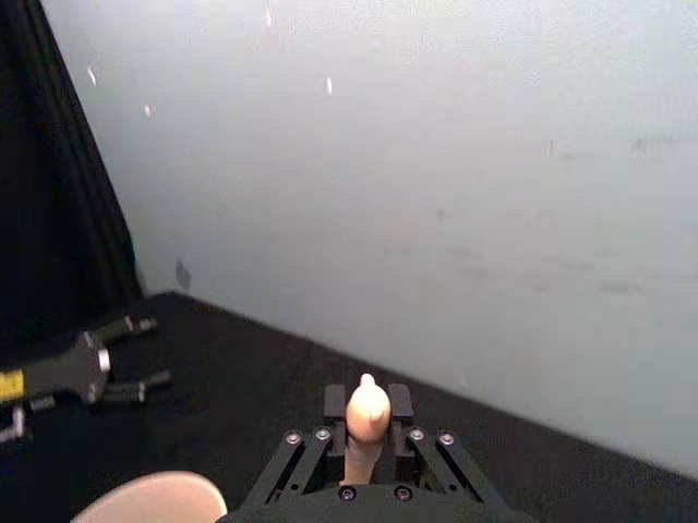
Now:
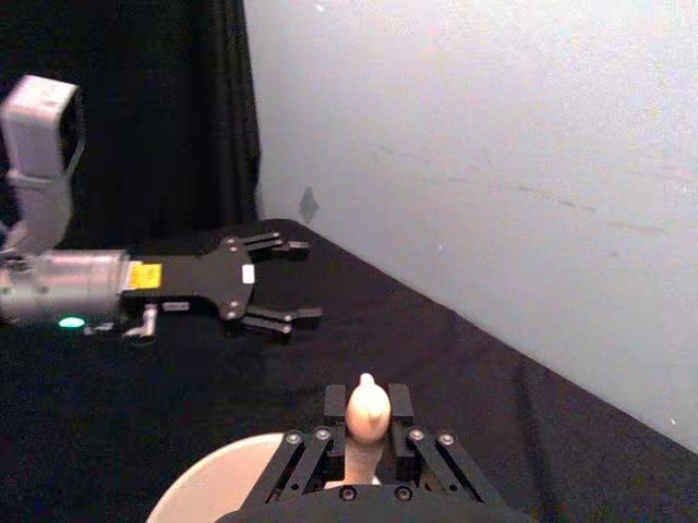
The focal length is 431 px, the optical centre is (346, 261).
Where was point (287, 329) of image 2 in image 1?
[142, 397]
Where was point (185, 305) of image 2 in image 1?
[50, 399]
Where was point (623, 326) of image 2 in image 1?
[414, 323]
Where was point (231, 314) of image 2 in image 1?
[92, 397]
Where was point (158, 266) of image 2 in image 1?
[20, 373]
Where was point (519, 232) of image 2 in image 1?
[333, 268]
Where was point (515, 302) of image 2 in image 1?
[348, 322]
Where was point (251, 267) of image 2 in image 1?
[105, 353]
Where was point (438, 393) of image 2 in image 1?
[293, 412]
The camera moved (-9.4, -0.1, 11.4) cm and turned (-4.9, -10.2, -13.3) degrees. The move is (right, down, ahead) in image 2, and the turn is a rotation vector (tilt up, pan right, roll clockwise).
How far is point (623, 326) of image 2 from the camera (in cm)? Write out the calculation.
In image 1: (414, 323)
Lens distortion: small
With the camera's turn undone = (414, 323) rotated by (4.9, 10.2, 13.3) degrees = (481, 311)
Parallax in x = 481 - 623 = -142 px
Pixels from centre = 481 - 346 = 135 px
Depth = (focal length * move right - pixels from centre * move ahead) / parallax = (431 * (-9.4) - 135 * 11.4) / (-142) = (-4051.4 - 1539) / (-142) = -5590.4 / (-142) = 39.4 cm
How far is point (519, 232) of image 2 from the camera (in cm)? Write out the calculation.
In image 1: (333, 268)
Lens distortion: small
With the camera's turn undone = (333, 268) rotated by (4.9, 10.2, 13.3) degrees = (413, 237)
Parallax in x = 413 - 519 = -106 px
Pixels from centre = 413 - 346 = 67 px
Depth = (focal length * move right - pixels from centre * move ahead) / parallax = (431 * (-9.4) - 67 * 11.4) / (-106) = (-4051.4 - 763.8) / (-106) = -4815.2 / (-106) = 45.4 cm
